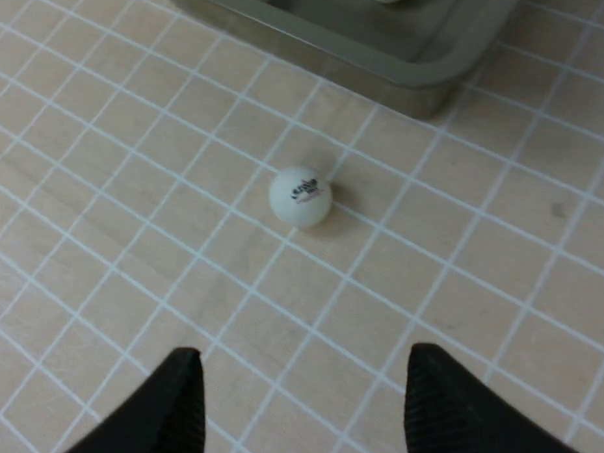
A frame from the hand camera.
camera-nearest of point (x=19, y=45) and point (x=534, y=223) - point (x=534, y=223)
camera-nearest of point (x=405, y=166) and point (x=149, y=31) - point (x=405, y=166)
camera-nearest of point (x=104, y=93) and point (x=170, y=257) - point (x=170, y=257)
point (x=32, y=232) depth from viewpoint - 17.0in
